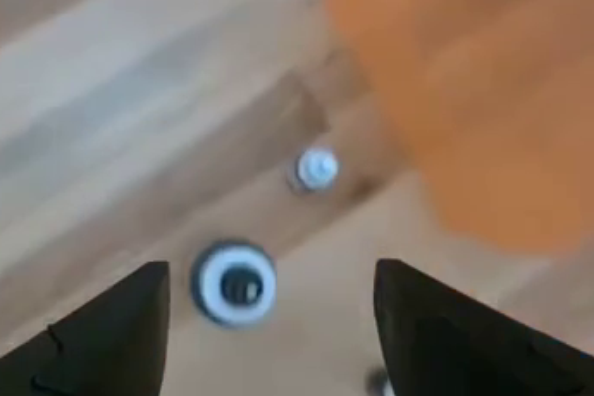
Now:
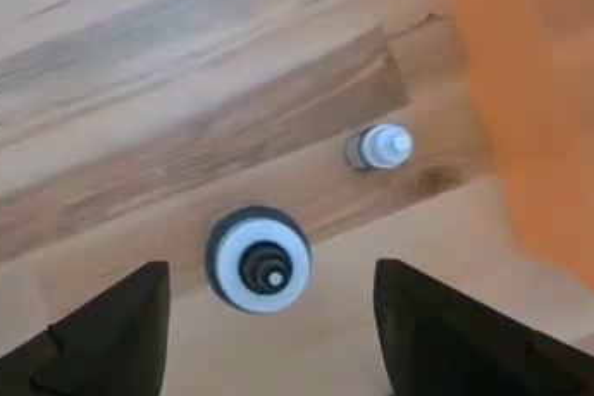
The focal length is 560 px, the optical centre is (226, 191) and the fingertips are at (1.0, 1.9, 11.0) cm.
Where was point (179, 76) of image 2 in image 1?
[134, 143]
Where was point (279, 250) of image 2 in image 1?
[250, 270]
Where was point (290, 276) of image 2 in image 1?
[261, 290]
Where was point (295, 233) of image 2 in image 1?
[260, 254]
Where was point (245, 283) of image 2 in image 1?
[227, 303]
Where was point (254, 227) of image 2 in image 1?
[225, 256]
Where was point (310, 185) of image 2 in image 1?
[263, 212]
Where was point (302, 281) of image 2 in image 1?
[271, 292]
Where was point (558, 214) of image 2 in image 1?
[468, 195]
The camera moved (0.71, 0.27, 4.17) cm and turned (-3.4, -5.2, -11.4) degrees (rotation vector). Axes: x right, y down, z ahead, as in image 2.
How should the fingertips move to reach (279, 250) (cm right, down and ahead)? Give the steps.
In image 1: (250, 270)
Lens distortion: small
With the camera's turn undone = (250, 270) rotated by (3.4, 5.2, 11.4) degrees = (288, 245)
Parallax in x = 288 - 279 = 9 px, too small to triangulate
Depth ≈ 16.2 cm
Right of the camera = (x - centre x) * depth / focal length = (279 - 226) * 16.2 / 560 = 1.5 cm
Down from the camera = (y - centre y) * depth / focal length = (250 - 191) * 16.2 / 560 = 1.7 cm
Offset = (right, down, depth) - fingertips = (1.5, 1.7, 16.2) - (1.0, 1.9, 11.0) = (0.5, -0.2, 5.2) cm
Is that point where the fingertips would close? no
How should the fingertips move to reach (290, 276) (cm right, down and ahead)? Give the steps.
In image 1: (261, 290)
Lens distortion: small
With the camera's turn undone = (261, 290) rotated by (3.4, 5.2, 11.4) degrees = (295, 267)
Parallax in y = 267 - 276 = -9 px, too small to triangulate
Depth ≈ 16.2 cm
Right of the camera = (x - centre x) * depth / focal length = (290 - 226) * 16.2 / 560 = 1.9 cm
Down from the camera = (y - centre y) * depth / focal length = (276 - 191) * 16.2 / 560 = 2.5 cm
Offset = (right, down, depth) - fingertips = (1.9, 2.5, 16.2) - (1.0, 1.9, 11.0) = (0.9, 0.6, 5.2) cm
Is that point where the fingertips would close? no
